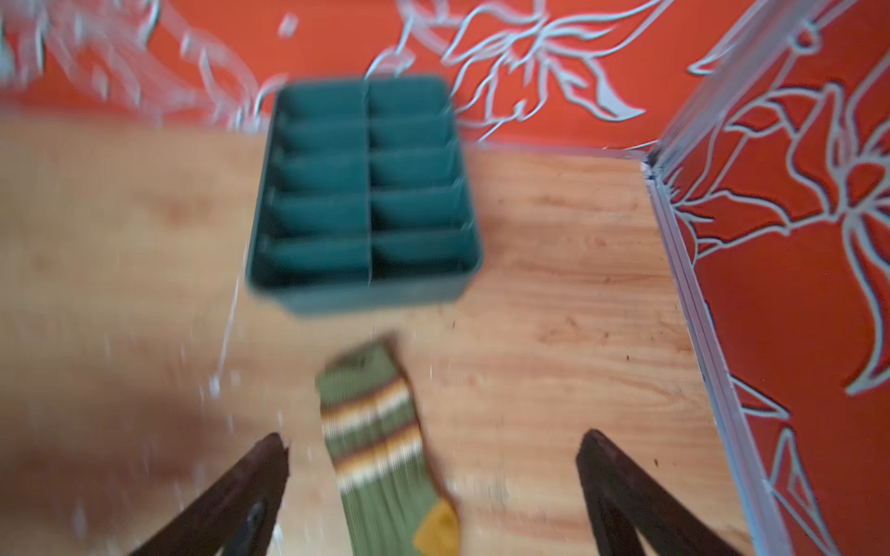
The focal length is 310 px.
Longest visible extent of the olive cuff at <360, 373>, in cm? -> 7.8 cm
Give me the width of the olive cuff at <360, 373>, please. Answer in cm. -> 4.4 cm
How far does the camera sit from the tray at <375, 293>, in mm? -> 323 mm
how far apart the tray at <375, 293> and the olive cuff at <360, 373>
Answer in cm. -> 7.6 cm
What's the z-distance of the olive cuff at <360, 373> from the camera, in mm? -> 315 mm
